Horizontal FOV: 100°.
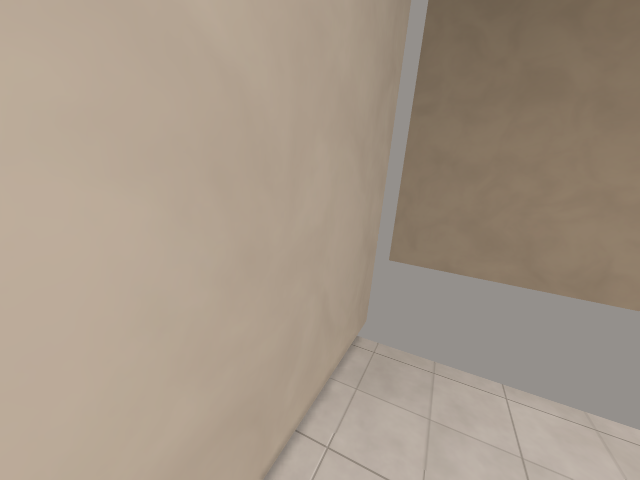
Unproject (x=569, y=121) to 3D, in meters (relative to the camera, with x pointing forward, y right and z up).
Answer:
(2.332, 2.166, 1.029)

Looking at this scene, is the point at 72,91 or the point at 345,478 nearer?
the point at 72,91

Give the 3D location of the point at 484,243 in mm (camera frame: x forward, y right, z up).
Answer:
(2757, 1688, -36)

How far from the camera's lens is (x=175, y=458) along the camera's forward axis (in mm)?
463

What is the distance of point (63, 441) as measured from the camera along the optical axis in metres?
0.305

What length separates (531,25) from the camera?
2.338 m

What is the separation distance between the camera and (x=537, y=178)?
248.8 centimetres

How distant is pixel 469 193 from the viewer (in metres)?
2.743

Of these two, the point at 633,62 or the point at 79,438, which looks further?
the point at 633,62

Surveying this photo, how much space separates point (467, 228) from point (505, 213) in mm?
356

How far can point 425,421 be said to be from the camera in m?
1.032

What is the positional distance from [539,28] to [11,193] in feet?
11.468

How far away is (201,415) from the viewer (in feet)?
1.648

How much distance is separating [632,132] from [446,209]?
1.475 metres

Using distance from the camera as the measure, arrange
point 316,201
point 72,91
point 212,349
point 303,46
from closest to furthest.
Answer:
point 72,91, point 212,349, point 303,46, point 316,201

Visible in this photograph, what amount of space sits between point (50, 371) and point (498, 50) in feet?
11.340

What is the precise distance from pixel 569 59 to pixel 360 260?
105.15 inches

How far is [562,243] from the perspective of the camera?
2486 mm

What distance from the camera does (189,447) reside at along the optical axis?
19.23 inches

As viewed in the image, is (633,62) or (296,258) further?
(633,62)

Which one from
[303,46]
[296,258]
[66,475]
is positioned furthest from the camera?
[296,258]

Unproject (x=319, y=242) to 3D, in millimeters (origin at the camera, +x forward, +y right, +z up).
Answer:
(852, -2, -8)

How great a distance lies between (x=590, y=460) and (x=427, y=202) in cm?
232.5
